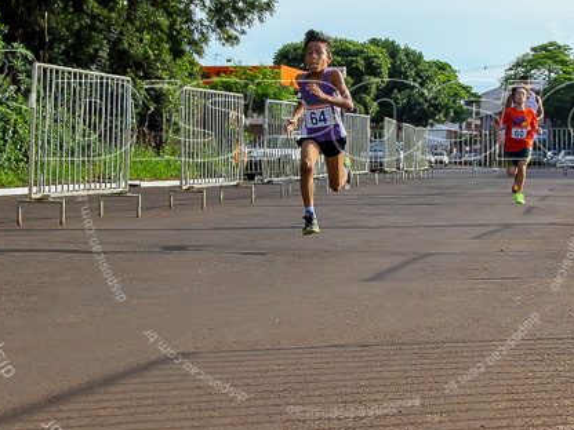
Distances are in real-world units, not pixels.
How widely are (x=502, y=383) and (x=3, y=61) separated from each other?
83.0 ft

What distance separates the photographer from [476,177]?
3798 cm

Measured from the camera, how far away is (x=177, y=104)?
1999 centimetres

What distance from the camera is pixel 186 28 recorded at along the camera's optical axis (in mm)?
34470

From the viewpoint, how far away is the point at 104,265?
9.27m

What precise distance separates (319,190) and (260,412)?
66.6 feet

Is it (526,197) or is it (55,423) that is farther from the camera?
(526,197)

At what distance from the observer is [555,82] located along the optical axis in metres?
71.9

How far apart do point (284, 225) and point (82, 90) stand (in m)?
3.46

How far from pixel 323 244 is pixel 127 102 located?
6.05 meters

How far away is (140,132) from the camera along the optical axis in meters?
23.9

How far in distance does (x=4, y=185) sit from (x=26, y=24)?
33.4ft

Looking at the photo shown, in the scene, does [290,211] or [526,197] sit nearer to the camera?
[290,211]

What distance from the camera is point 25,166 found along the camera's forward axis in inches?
951

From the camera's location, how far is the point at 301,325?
6.18 m

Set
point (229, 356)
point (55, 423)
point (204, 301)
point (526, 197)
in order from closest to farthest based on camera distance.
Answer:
point (55, 423)
point (229, 356)
point (204, 301)
point (526, 197)

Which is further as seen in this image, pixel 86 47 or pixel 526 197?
pixel 86 47

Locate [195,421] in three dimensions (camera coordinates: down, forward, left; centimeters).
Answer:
(80, 412, 35)

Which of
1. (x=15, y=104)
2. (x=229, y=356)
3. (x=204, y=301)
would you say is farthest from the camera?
(x=15, y=104)

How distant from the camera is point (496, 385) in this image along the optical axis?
4638mm

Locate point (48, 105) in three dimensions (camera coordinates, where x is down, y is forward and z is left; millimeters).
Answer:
(-1466, 13955, 3160)

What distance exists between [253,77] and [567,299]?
212 feet

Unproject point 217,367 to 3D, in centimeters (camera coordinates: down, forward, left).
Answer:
(73, 504, 33)
